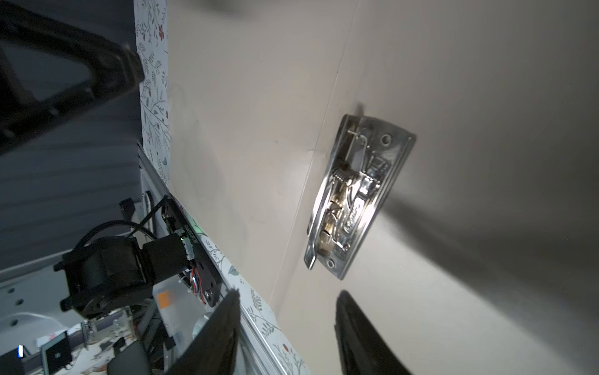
Grasp planning: width of the clip at (353, 194), in millimetres? A rough figure will do. Leave out the unit. 39
What's the overall length of the clip at (353, 194), in millimetres? A rough figure will do. Leave out the unit. 106
